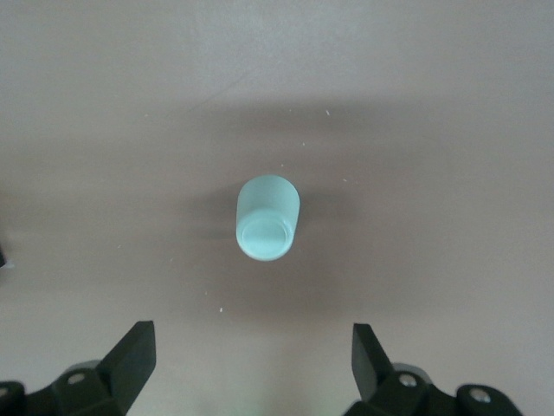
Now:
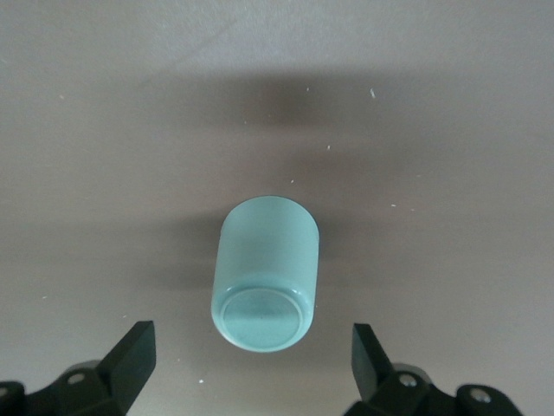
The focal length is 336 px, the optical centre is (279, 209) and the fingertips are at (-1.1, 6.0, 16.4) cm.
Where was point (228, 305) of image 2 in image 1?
[246, 228]
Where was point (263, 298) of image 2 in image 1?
[266, 225]
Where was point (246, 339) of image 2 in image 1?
[255, 250]
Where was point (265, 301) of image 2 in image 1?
[267, 226]
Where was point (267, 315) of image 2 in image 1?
[268, 236]
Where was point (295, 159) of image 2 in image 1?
[286, 152]
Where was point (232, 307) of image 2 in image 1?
[248, 230]
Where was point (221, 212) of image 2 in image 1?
[236, 186]
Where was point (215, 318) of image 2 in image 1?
[238, 237]
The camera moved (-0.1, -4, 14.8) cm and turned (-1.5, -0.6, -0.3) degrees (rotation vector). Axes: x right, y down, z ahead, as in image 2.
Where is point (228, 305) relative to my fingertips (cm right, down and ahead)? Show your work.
In image 1: (246, 228)
Lens distortion: small
Corrected for the turn = (246, 228) rotated by (1.5, 0.6, 0.3) degrees = (250, 219)
Shift in y = 219 − 305 = -86 px
Pixels from centre = 219 − 209 = 10 px
Depth = (focal length × move down − pixels from centre × move ahead) ÷ shift = (336 × (-4) − 10 × 14.8) ÷ (-86) = (-1344 − 148) ÷ (-86) = -1492 ÷ (-86) = 17.3 cm
Right of the camera = (x − centre x) × depth ÷ focal length = (228 − 279) × 17.3 ÷ 336 = -2.6 cm
Down from the camera = (y − centre y) × depth ÷ focal length = (305 − 209) × 17.3 ÷ 336 = 4.9 cm
From the fingertips = (right, down, depth) − fingertips = (-2.6, 4.9, 17.3) − (-1.1, 6.0, 16.4) = (-1.5, -1.1, 0.9) cm
If I closed now, would that point be between the fingertips? maybe
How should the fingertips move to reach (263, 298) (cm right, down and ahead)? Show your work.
In image 1: (266, 225)
Lens distortion: small
Corrected for the turn = (266, 225) rotated by (1.5, 0.6, 0.3) degrees = (269, 216)
Shift in y = 216 − 298 = -82 px
Pixels from centre = 216 − 209 = 7 px
Depth = (focal length × move down − pixels from centre × move ahead) ÷ shift = (336 × (-4) − 7 × 14.8) ÷ (-82) = (-1344 − 103.6) ÷ (-82) = -1447.6 ÷ (-82) = 17.7 cm
Right of the camera = (x − centre x) × depth ÷ focal length = (263 − 279) × 17.7 ÷ 336 = -0.8 cm
Down from the camera = (y − centre y) × depth ÷ focal length = (298 − 209) × 17.7 ÷ 336 = 4.7 cm
From the fingertips = (right, down, depth) − fingertips = (-0.8, 4.7, 17.7) − (-1.1, 6.0, 16.4) = (0.3, -1.3, 1.3) cm
If I closed now, would that point be between the fingertips? maybe
